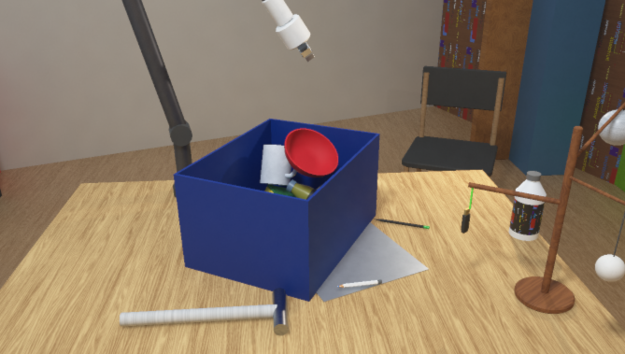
Operator: please estimate depth for the mug at (276,166)
(Unit: centimeters) No need to be exact.
Robot: 130cm.
Operator: In this picture, how far from the camera is the bowl at (310,153) (centimeters)? No need to be exact.
Robot: 131cm.
Operator: Please tell me whether the ball at (619,128) or pixel (201,268) is farther from the camera.
Robot: Pixel (201,268).
Operator: Please tell me the depth of the bottle at (528,209) as seen from the camera. (Unit: centimeters) No need to be exact.
Robot: 125cm.
